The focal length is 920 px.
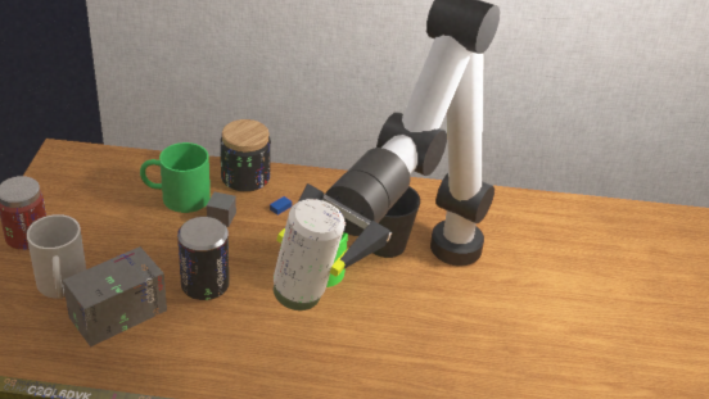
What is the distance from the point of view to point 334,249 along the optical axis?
3.235 feet

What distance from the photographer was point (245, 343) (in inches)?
52.12

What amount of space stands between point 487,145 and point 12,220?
101.3 centimetres

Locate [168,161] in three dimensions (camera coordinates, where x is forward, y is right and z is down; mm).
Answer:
(1546, -315, -65)

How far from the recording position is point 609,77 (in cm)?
185.5

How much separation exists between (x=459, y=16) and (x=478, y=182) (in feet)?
1.118

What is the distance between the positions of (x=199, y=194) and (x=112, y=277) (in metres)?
0.273

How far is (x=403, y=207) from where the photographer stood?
1496 mm

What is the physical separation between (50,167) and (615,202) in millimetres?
998

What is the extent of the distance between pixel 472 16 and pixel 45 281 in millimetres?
730

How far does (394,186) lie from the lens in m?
1.104

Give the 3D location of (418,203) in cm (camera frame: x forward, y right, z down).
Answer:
(145.2, 9.9, 0.6)

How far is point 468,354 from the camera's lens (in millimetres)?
1339

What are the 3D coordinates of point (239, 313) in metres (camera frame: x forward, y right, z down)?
(1.368, -0.171, 0.170)

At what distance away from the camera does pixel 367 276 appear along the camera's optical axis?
57.06 inches

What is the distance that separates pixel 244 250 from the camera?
1.475 m

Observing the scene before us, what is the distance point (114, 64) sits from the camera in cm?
193.2

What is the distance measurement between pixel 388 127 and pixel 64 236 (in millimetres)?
548
